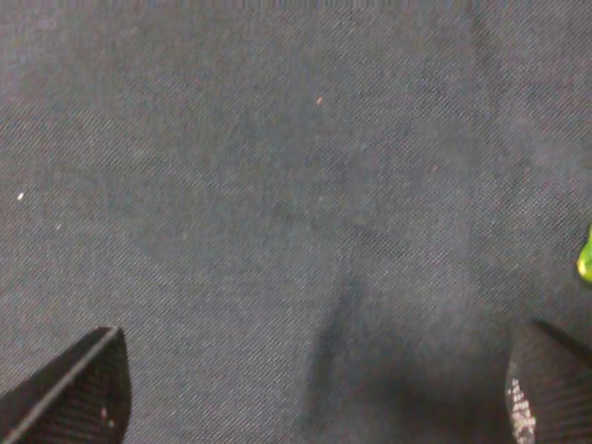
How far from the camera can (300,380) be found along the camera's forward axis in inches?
12.12

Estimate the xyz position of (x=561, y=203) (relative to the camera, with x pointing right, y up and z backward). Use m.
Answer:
(0.138, 0.008, -0.293)

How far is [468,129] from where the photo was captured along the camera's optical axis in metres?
0.294

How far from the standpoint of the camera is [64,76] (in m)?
0.306

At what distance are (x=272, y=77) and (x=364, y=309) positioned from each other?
133 mm

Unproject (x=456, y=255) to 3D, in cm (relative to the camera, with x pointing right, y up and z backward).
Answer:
(8.5, -1.9, -29.8)

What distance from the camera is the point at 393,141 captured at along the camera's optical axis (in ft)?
0.973

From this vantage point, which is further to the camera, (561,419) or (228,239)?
(228,239)

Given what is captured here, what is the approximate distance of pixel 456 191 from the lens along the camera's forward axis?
11.65 inches

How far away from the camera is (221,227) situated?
1.003ft

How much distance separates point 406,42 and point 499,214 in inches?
4.00

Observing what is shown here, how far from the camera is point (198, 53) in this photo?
11.85 inches

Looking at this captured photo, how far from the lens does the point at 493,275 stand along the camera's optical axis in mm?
298

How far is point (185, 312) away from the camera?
1.017ft

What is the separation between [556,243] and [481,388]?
86 mm

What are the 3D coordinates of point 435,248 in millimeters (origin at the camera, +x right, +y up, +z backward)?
(74, -15, -298)

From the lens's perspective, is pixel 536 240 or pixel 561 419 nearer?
pixel 561 419

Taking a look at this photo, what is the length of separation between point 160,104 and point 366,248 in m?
0.135

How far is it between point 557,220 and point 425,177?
71mm

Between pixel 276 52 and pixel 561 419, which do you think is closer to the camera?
pixel 561 419

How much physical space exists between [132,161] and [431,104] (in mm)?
162
